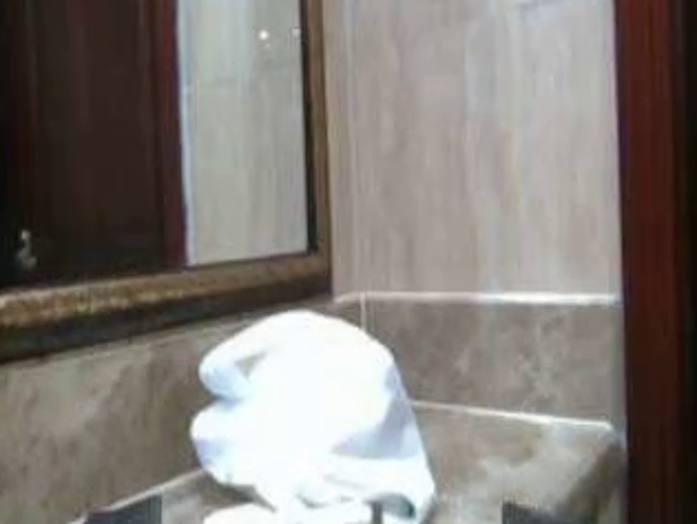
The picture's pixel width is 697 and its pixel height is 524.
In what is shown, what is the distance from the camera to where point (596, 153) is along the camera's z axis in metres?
0.91

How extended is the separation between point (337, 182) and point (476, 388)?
295 millimetres

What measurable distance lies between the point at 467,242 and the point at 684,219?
0.26 metres

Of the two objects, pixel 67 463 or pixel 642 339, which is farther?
pixel 642 339

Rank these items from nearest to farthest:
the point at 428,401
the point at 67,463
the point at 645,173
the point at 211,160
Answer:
the point at 67,463 → the point at 645,173 → the point at 428,401 → the point at 211,160

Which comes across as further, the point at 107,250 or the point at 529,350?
the point at 107,250

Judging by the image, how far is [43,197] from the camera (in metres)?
1.60

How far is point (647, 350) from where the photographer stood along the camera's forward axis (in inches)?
34.23

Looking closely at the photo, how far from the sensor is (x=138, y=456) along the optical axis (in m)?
0.72

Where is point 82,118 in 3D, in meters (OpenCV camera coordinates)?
(-0.566, -0.230, 1.521)

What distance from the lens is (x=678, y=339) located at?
2.810ft

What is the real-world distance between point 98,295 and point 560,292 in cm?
56.7

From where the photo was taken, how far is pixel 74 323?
65.3cm

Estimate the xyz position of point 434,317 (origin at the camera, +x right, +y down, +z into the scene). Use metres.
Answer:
(0.119, 0.058, 1.015)

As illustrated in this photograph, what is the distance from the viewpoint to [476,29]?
99.0cm

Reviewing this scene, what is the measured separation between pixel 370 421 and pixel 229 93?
0.65m

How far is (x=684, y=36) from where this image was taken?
2.836 feet
